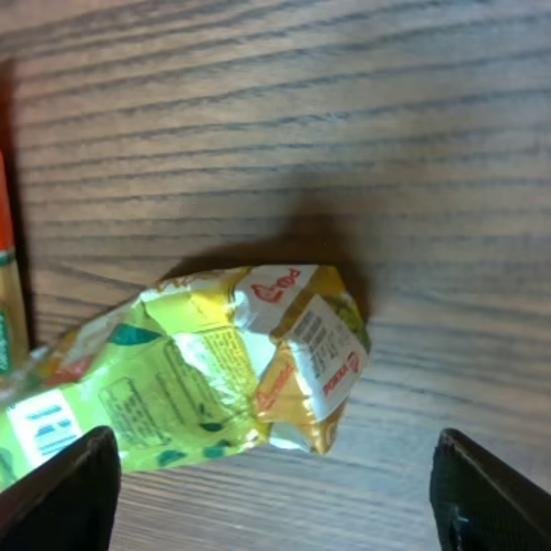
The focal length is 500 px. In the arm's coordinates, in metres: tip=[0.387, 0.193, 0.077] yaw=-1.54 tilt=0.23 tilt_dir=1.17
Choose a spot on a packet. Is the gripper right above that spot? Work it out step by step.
Packet: pixel (213, 368)
Where the gripper would land: (296, 381)
Gap right in the image ≈ -0.022 m
Gap up in the image ≈ 0.000 m
Image right, in the arm's axes = (cos(yaw), sin(yaw)) = (cos(-1.54), sin(-1.54)) = (0.031, -1.000)
Image up, in the arm's axes = (-sin(yaw), cos(yaw)) = (1.000, 0.031)
Move = gap right × image right + gap up × image up = -0.022 × (0.031, -1.000) + 0.000 × (1.000, 0.031) = (-0.001, 0.022) m
Target = tip + move = (0.387, 0.193) + (-0.001, 0.022) = (0.386, 0.215) m
Length of the move = √((-0.001)² + 0.022²) = 0.022 m
Lined up (within 0.02 m)? 0.022 ≥ 0.02, so no
